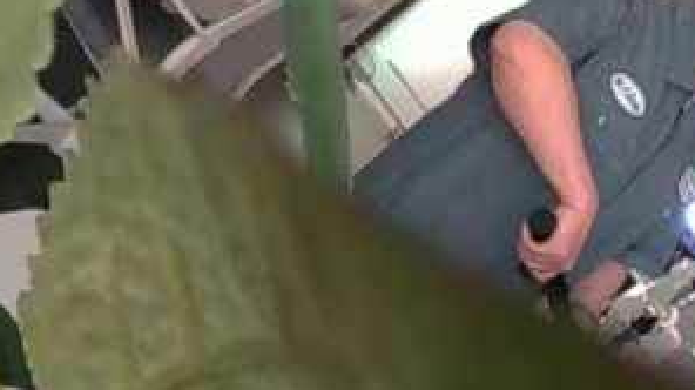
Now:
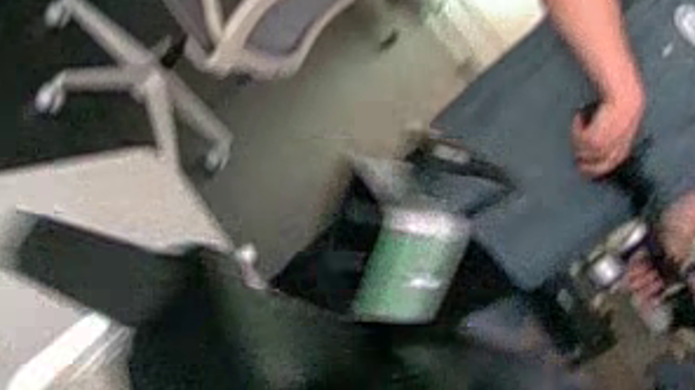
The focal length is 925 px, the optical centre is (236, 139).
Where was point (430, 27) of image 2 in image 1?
[362, 90]
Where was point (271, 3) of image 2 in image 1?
[195, 60]
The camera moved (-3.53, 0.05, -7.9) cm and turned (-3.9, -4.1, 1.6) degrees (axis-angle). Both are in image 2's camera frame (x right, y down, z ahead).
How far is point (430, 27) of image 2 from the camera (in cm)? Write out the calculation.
Same point in image 1: (362, 90)
Lens distortion: small
Without the rotation = (362, 90) rotated by (3.9, 4.1, -1.6) degrees = (429, 21)
Disparity in y = 21 - 27 = -6 px, too small to triangulate
Depth by eye: about 587.0 cm
